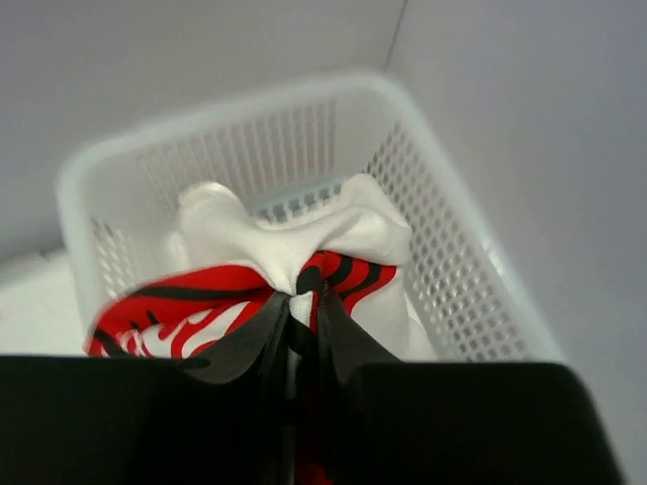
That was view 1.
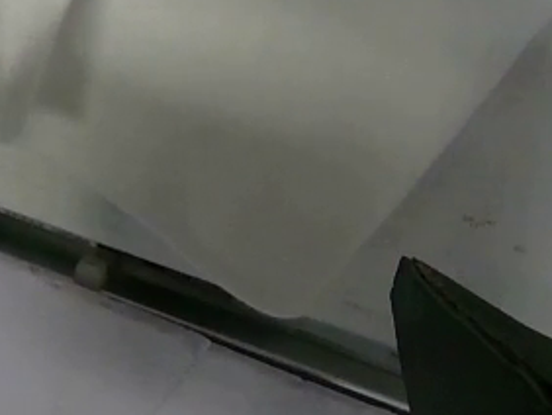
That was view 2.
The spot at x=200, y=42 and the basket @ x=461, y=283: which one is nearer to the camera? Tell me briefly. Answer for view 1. The spot at x=200, y=42 is nearer.
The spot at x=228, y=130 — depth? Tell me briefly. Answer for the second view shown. The spot at x=228, y=130 sits about 16.7 centimeters away.
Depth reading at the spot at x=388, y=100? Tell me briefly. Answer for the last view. It's 15.6 centimeters away.
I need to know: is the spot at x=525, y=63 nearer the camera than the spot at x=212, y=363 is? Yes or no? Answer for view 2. yes
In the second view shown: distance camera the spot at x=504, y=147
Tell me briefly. I'd say 15.7 centimeters.
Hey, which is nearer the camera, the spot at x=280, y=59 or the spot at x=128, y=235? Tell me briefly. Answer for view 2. the spot at x=280, y=59
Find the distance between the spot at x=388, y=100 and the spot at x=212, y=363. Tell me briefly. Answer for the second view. 9.0 centimeters
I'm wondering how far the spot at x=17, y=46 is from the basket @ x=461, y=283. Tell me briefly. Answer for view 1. ~31.0 centimeters
